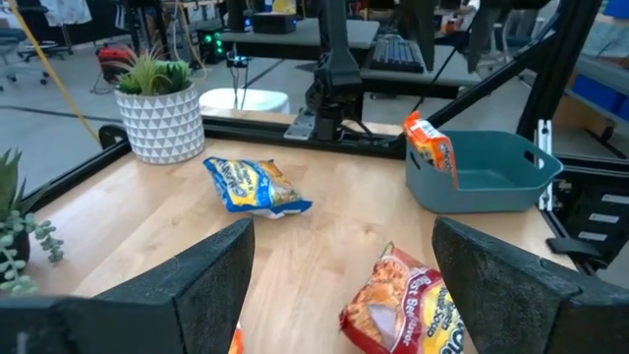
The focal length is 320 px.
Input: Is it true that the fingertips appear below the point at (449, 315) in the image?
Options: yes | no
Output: no
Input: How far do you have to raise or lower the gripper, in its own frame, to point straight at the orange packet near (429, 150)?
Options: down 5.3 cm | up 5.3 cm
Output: down 5.3 cm
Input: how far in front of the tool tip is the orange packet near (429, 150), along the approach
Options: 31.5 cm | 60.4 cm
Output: 31.5 cm
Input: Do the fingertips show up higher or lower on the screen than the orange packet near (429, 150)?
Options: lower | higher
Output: lower
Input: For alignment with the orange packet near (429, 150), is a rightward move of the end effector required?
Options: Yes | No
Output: Yes
